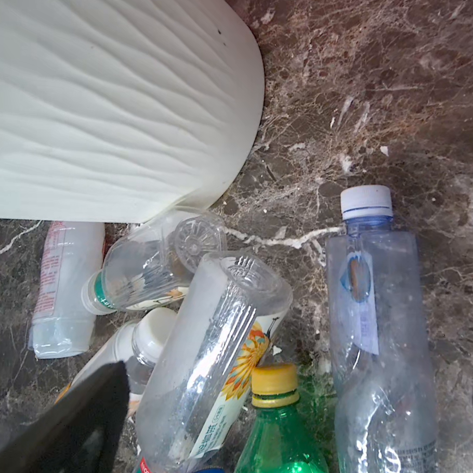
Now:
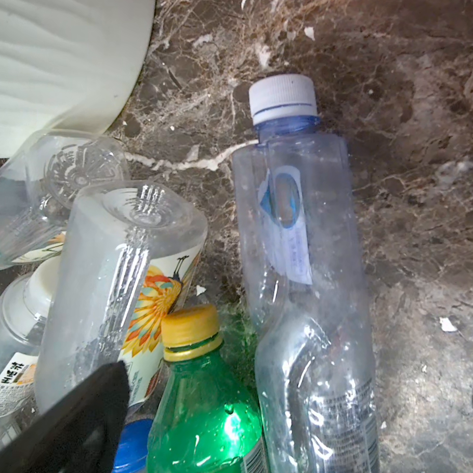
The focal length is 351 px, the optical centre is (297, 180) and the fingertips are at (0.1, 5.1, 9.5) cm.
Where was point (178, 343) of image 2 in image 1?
[267, 391]
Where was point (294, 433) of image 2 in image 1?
out of view
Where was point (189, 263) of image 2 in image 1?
[277, 324]
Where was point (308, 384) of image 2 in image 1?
[385, 434]
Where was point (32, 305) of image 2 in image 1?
[139, 347]
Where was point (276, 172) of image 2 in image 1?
[353, 255]
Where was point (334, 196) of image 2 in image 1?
[401, 280]
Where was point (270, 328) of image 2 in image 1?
[353, 383]
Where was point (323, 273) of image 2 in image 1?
[389, 345]
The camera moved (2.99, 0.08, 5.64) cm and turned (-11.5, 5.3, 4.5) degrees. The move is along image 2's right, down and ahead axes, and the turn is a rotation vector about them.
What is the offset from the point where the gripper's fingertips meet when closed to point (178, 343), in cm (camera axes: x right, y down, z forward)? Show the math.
In image 1: (267, 391)
Lens distortion: small
Without the rotation = (267, 391) rotated by (11.5, -5.3, -4.5) degrees = (251, 309)
Disparity in x = 251 − 178 = 73 px
Pixels from centre = 251 − 297 = -46 px
Depth = (focal length × move right − pixels from centre × move ahead) ÷ disparity = (351 × 2.99 − (-46) × 5.64) ÷ 73 = (1049.49 − (-259.44)) ÷ 73 = 1308.93 ÷ 73 = 17.9 cm
Right of the camera ≈ -6.1 cm
Down from the camera ≈ 7.8 cm
Offset = (right, down, depth) − fingertips = (-6.1, 7.8, 17.9) − (0.1, 5.1, 9.5) = (-6.2, 2.7, 8.4) cm
Between the fingers? no
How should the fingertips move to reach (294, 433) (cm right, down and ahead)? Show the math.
In image 1: out of view, so can't triangulate
Depth ≈ 14.6 cm
Right of the camera ≈ -0.1 cm
Down from the camera ≈ 9.8 cm
Offset = (right, down, depth) − fingertips = (-0.1, 9.8, 14.6) − (0.1, 5.1, 9.5) = (-0.2, 4.7, 5.1) cm
Between the fingers? no
